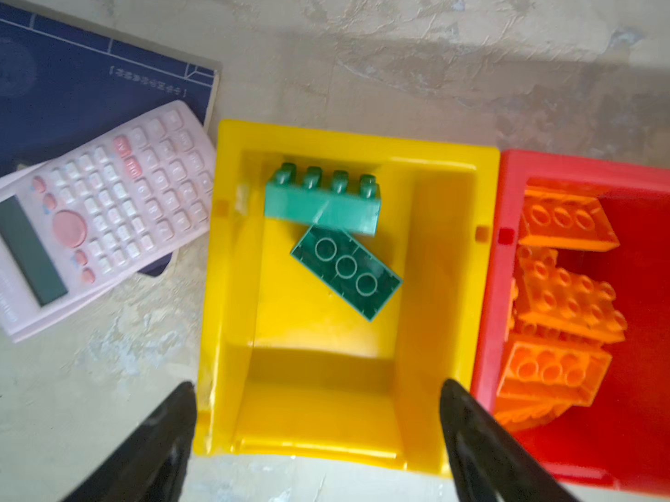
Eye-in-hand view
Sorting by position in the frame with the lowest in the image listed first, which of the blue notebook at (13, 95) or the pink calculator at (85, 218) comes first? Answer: the pink calculator
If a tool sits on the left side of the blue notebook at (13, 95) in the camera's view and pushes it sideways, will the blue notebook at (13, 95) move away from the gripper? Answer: no
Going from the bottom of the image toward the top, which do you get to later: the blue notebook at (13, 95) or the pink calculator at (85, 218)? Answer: the blue notebook
